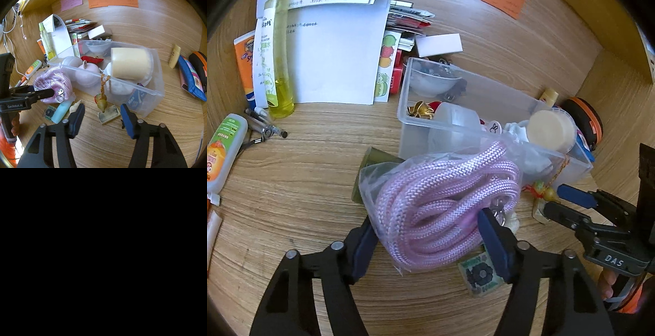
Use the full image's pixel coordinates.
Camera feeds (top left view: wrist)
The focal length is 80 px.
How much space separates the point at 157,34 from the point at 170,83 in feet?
0.637

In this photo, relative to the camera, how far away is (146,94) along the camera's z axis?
9.0cm

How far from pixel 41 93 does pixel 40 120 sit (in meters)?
0.079

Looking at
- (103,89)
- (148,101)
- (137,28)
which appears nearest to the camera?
(148,101)

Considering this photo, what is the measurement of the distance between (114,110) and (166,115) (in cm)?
12.4

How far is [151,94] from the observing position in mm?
84

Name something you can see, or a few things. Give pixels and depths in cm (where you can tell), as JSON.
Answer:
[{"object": "bag", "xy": [58, 78], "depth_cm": 13.9}, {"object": "cream roll", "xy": [129, 63], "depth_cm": 11.0}, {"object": "small stone block", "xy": [108, 114], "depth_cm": 13.8}, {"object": "shell", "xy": [75, 106]}, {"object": "teal tube", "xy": [61, 111], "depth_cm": 14.5}, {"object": "blue pouch", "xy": [190, 79]}]

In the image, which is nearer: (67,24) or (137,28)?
(137,28)

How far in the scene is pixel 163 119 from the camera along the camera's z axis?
122 mm

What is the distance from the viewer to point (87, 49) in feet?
0.928

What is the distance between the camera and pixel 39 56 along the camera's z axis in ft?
1.058

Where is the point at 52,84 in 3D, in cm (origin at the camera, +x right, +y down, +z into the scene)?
(-10.7, -0.2, 14.7)

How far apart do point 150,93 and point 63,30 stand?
331 millimetres

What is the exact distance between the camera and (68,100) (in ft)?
0.513

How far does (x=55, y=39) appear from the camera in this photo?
27.3 centimetres

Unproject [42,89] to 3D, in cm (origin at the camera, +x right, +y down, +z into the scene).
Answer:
(-14.9, 0.8, 15.8)

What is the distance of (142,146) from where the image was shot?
0.041 m

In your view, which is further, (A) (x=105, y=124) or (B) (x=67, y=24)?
(B) (x=67, y=24)
